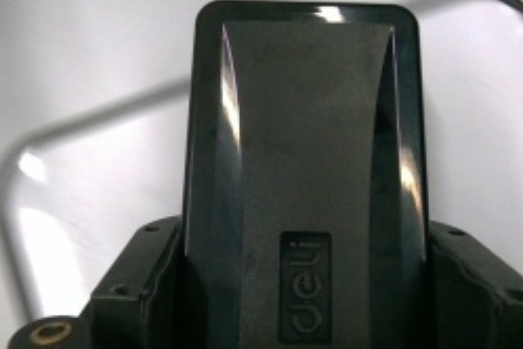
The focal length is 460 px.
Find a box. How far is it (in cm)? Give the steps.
Location: (301, 226)
Edge pixels: (185, 234), (427, 234)
Apparent size = 427 - 185 = 242 px
Real size ≈ 4.3 cm
Distance from the camera = focal length * real size / apparent size = 460 * 4.3 / 242 = 8.2 cm
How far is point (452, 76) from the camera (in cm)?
12.8
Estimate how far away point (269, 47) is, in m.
0.086
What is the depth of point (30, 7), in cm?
13.2
